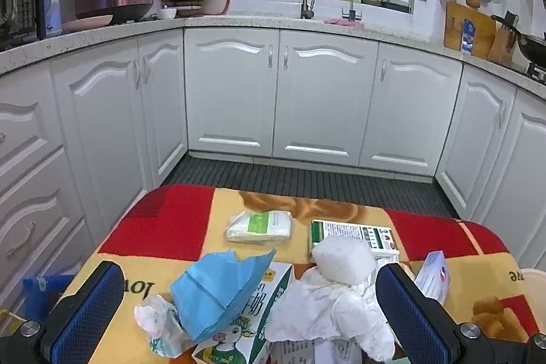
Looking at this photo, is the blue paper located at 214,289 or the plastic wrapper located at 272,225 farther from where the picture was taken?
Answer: the plastic wrapper
